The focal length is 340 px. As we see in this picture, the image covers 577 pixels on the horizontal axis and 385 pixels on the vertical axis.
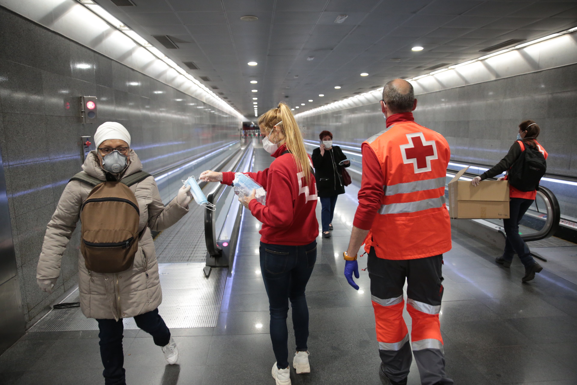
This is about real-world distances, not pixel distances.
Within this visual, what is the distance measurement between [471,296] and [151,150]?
7.40 m

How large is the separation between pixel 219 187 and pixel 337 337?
266 centimetres

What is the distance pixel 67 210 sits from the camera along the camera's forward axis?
1.99 meters

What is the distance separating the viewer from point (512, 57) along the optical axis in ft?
30.2

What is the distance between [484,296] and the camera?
365 centimetres

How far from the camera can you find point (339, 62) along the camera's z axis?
998 cm

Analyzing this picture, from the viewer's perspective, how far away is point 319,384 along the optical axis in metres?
2.41

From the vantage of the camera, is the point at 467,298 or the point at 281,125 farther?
the point at 467,298

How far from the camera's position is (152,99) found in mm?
8734

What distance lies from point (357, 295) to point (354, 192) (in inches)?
256

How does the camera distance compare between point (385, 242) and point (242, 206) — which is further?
point (242, 206)

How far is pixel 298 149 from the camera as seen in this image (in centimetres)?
217

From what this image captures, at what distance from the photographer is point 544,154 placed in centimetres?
396

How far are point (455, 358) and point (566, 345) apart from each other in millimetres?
962

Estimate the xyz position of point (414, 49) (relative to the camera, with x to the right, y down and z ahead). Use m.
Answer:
(3.10, -3.52, 8.46)

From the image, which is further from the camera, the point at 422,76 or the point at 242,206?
the point at 422,76

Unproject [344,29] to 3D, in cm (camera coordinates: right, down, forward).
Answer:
(107, -313, 659)

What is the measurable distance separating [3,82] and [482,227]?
6.36 meters

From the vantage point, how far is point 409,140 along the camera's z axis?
2045 mm

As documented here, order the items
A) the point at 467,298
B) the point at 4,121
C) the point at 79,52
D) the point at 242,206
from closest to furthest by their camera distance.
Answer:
the point at 4,121, the point at 467,298, the point at 79,52, the point at 242,206

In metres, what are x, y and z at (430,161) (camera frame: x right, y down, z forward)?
(0.86, -0.19, 2.07)

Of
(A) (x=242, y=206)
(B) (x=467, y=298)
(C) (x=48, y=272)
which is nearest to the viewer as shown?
(C) (x=48, y=272)

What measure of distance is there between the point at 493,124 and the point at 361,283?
867 cm
